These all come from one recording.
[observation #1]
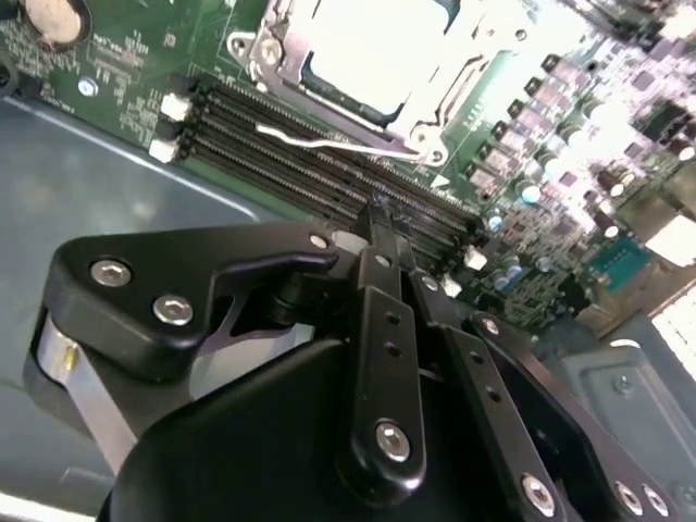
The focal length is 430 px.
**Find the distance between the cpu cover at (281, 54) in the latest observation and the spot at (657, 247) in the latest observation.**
174 mm

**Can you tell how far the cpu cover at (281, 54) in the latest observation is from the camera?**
166 mm

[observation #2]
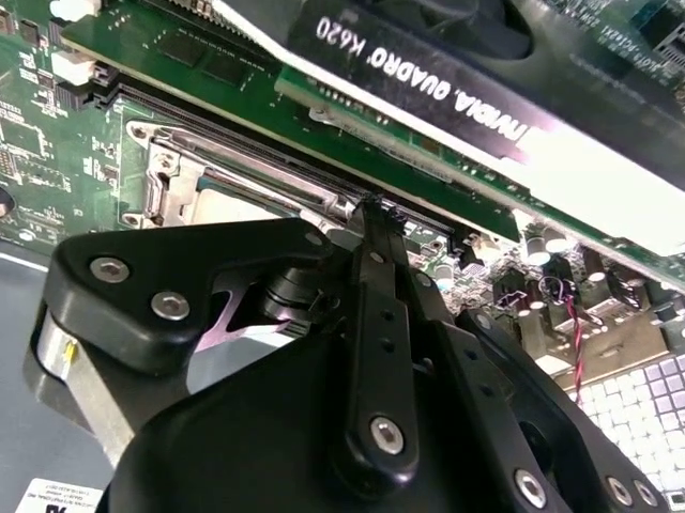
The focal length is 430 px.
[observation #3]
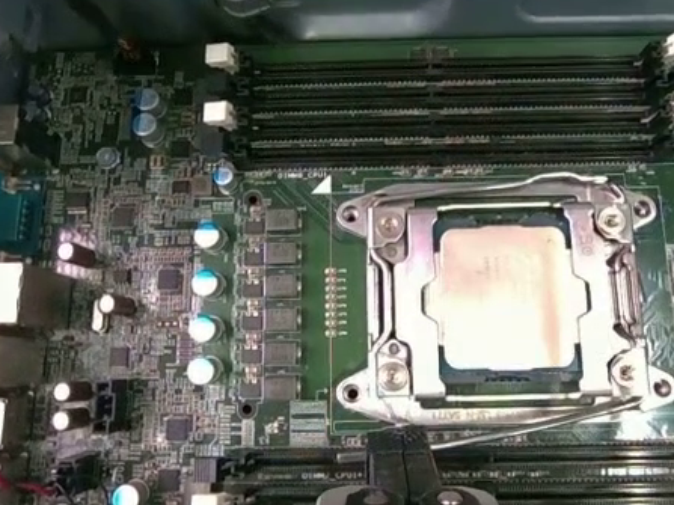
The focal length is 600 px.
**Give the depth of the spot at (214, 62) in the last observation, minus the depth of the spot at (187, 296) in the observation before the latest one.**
111 mm

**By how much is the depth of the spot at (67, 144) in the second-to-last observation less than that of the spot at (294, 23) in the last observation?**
35 mm

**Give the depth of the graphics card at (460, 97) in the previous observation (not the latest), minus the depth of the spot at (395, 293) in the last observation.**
-127 mm

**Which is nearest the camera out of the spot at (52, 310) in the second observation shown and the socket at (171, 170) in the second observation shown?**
the spot at (52, 310) in the second observation shown

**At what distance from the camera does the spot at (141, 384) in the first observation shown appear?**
69 mm

